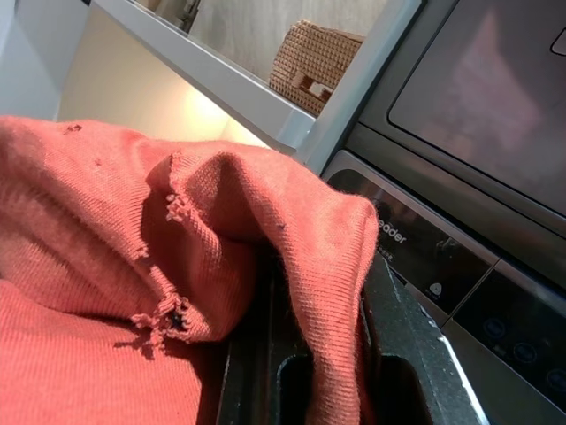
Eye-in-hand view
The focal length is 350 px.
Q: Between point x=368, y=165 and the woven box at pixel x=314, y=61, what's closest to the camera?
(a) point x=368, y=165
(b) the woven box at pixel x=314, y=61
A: a
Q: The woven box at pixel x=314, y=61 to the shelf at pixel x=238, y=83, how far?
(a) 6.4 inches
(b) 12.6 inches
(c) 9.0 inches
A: c
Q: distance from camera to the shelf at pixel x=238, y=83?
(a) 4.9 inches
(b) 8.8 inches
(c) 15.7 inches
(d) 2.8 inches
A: c
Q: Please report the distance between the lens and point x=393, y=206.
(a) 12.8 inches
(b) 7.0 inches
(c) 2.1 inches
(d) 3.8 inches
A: a
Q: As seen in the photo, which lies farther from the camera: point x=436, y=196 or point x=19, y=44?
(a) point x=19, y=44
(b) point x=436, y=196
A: a
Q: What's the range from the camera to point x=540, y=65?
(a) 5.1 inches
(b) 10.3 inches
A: b
